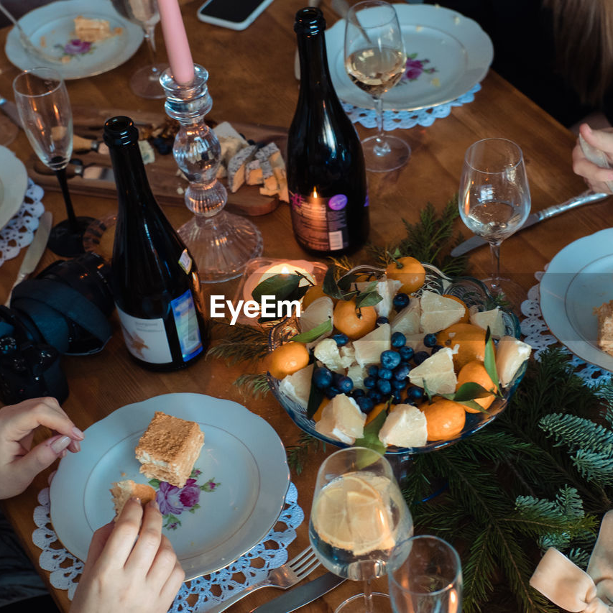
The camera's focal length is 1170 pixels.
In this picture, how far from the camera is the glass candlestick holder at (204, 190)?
~1.39 m

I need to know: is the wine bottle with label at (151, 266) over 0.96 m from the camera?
Yes

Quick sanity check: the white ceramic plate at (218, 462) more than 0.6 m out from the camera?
Yes

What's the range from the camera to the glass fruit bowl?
~1.25 m

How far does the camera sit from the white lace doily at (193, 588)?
~1.15 m

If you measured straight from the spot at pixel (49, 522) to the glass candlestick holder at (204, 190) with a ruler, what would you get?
~0.43 m

